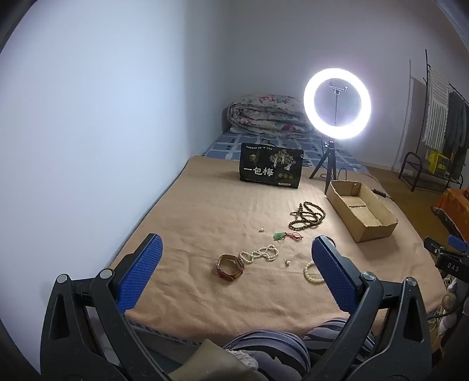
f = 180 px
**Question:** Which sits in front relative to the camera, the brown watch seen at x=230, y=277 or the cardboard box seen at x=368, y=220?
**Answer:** brown watch

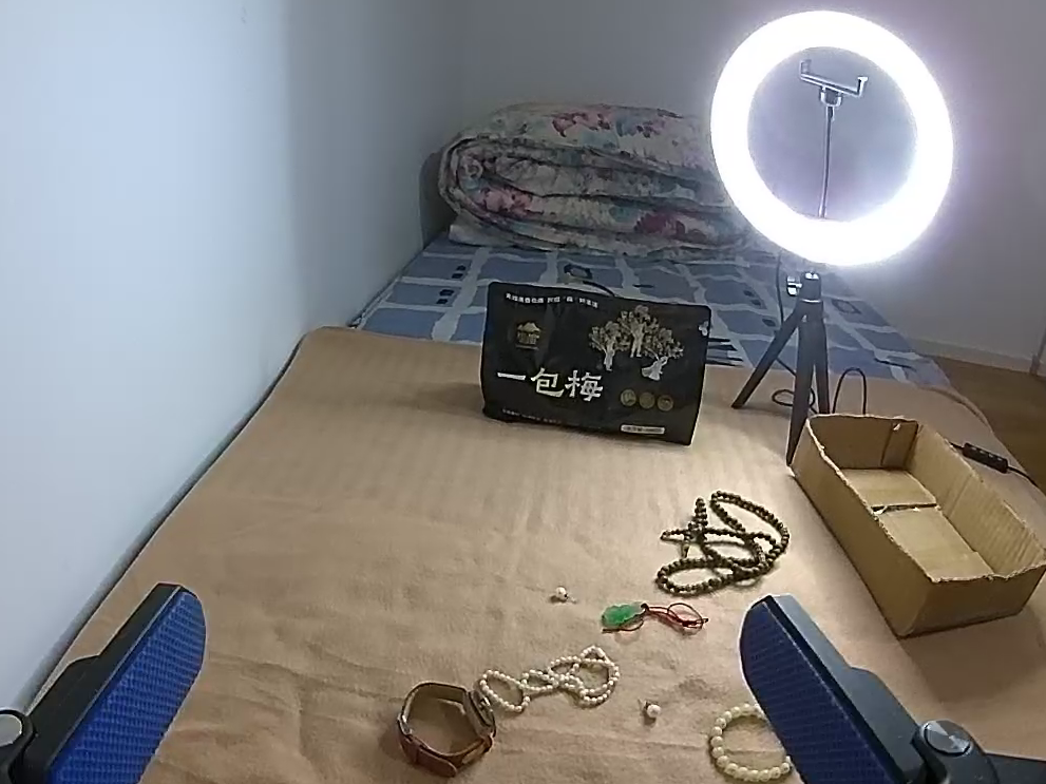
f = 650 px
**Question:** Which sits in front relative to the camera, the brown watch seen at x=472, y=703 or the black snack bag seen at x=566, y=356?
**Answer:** brown watch

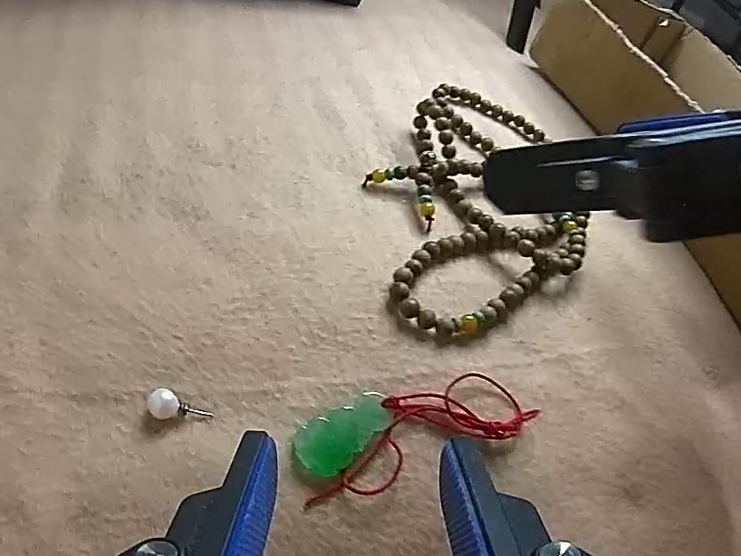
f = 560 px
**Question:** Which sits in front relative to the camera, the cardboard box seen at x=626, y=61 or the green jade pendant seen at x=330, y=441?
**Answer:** green jade pendant

